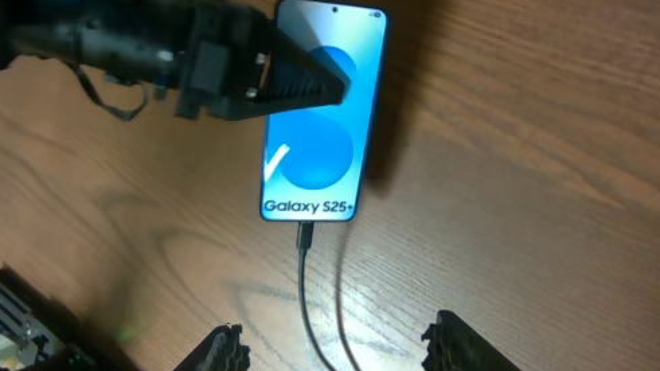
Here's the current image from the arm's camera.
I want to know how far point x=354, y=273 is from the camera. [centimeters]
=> 38.8
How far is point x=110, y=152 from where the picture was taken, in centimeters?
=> 50.3
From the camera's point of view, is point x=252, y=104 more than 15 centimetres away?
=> Yes.
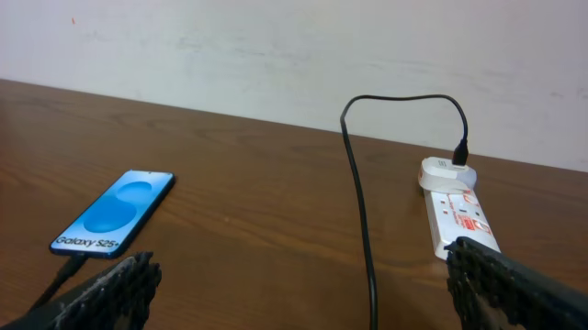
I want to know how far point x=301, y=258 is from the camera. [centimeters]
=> 32.2
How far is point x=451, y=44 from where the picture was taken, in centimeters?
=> 50.6
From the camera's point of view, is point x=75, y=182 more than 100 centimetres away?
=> No.
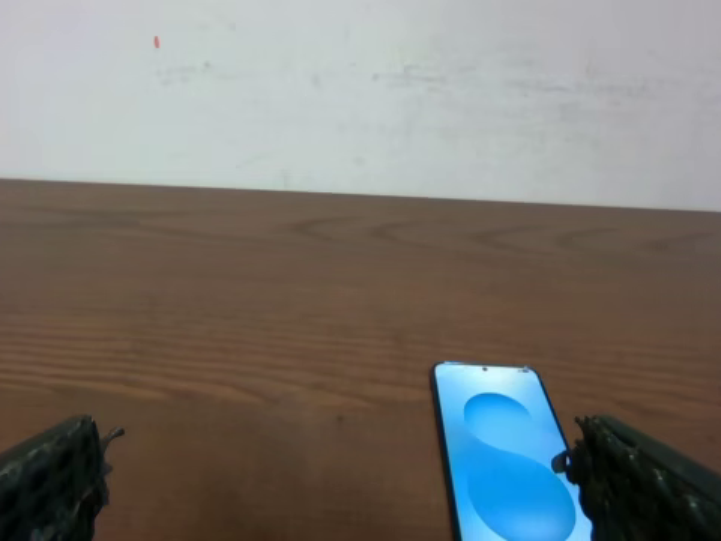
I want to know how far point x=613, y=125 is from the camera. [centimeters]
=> 58.1
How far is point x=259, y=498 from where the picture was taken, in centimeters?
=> 25.7
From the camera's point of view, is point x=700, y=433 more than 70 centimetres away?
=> No.
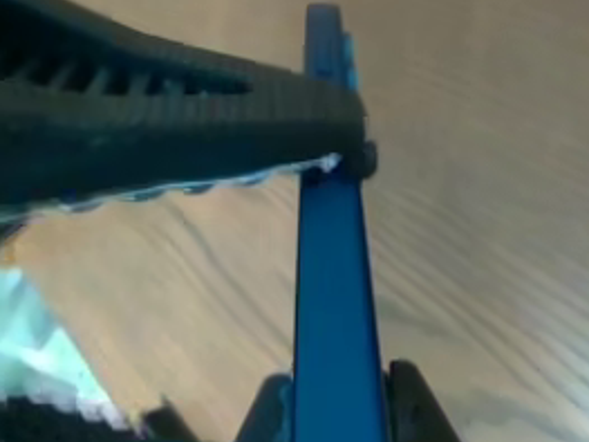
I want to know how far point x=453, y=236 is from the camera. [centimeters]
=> 31.5
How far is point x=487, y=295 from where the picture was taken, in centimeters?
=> 30.5
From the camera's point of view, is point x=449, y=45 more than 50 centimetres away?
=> No.
